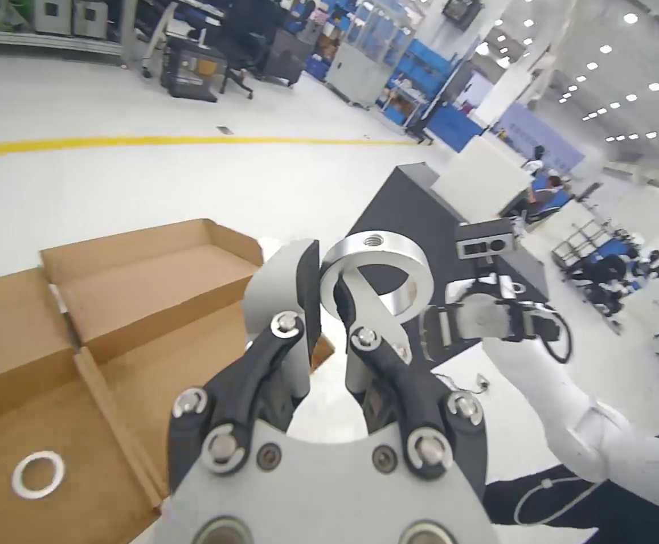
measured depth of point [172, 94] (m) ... 2.31
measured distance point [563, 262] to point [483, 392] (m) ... 4.87
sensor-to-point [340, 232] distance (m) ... 2.33
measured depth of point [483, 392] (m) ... 1.87
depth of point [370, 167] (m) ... 3.65
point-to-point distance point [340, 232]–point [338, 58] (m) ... 4.59
